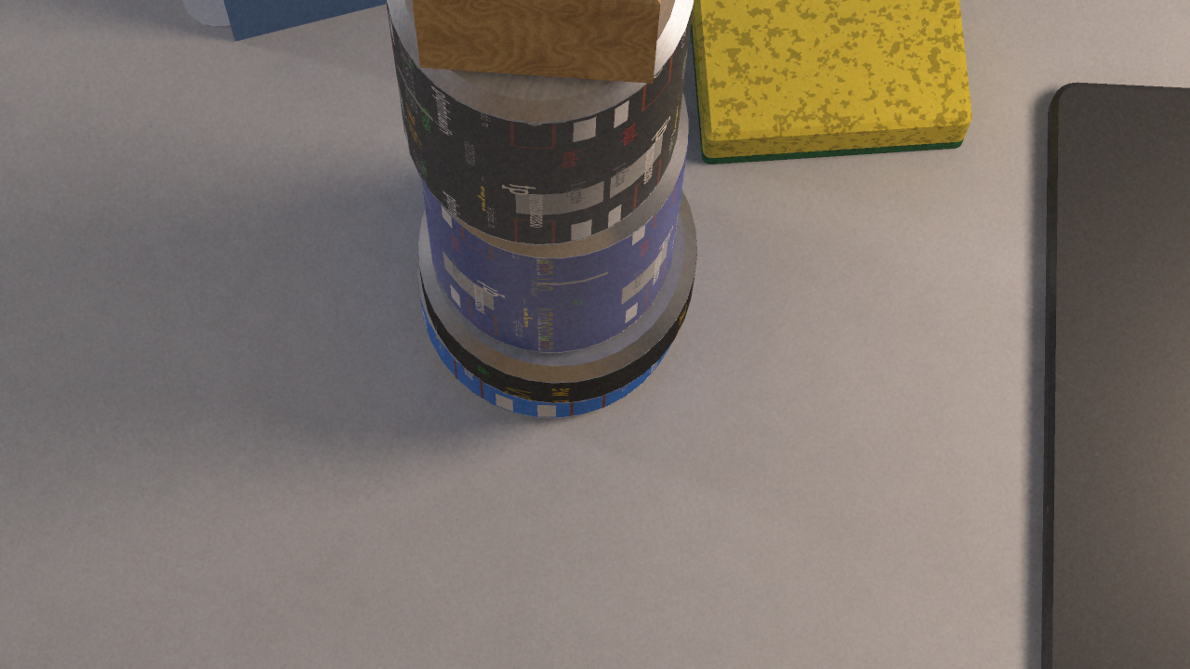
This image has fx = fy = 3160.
(1) If you stretched a string from pixel x=1070, y=445 straight to pixel x=327, y=273, how long would it be, in cm?
Solution: 24.6 cm
(2) Could you estimate how far pixel x=277, y=535 is from the camera, in cm?
Solution: 100.5 cm
(3) Distance of pixel x=128, y=392 from camera < 200 cm?
Solution: yes
(4) Tell me the distance from the camera to pixel x=327, y=273. (in cm)
Solution: 102.7 cm
(5) Guess how far pixel x=1070, y=445 is from the lens. (in cm)
Solution: 100.3 cm
(6) Find the distance between pixel x=1167, y=217 and the camera. (in cm)
Solution: 102.3 cm
